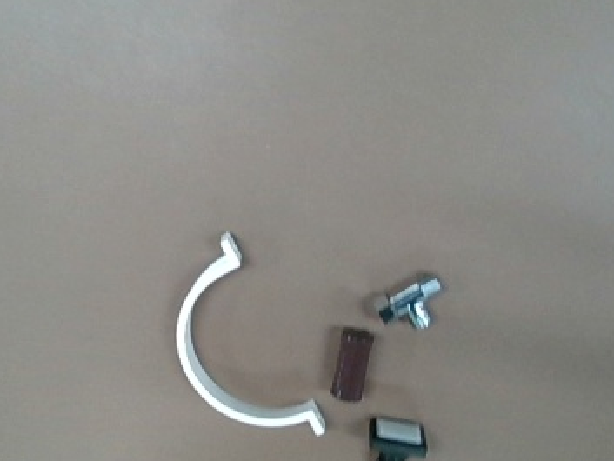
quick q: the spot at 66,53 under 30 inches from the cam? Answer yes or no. Yes.
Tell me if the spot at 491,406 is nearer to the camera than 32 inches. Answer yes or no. Yes.
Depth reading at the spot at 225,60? Approx. 22.3 inches.
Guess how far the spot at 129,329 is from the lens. Approx. 24.3 inches.
